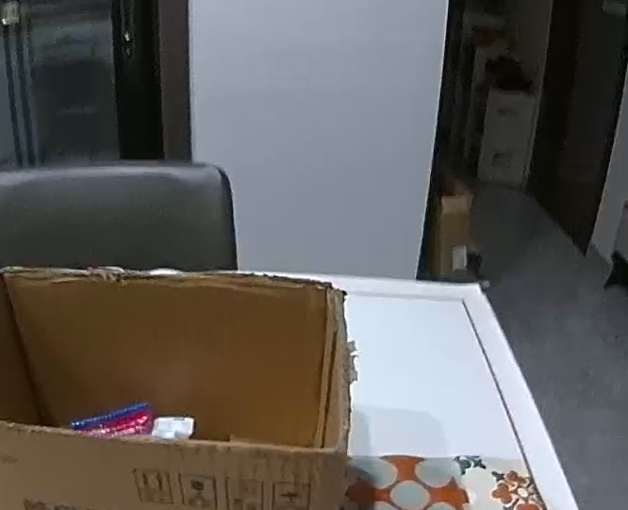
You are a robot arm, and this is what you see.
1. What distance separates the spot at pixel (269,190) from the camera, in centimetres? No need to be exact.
about 144 centimetres
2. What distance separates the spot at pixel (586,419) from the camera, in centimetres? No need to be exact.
about 157 centimetres
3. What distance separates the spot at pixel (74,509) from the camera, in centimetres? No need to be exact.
about 25 centimetres
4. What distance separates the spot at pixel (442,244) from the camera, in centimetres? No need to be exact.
about 153 centimetres
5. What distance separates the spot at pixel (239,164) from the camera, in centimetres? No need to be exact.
about 141 centimetres
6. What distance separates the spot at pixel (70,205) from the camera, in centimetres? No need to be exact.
about 72 centimetres
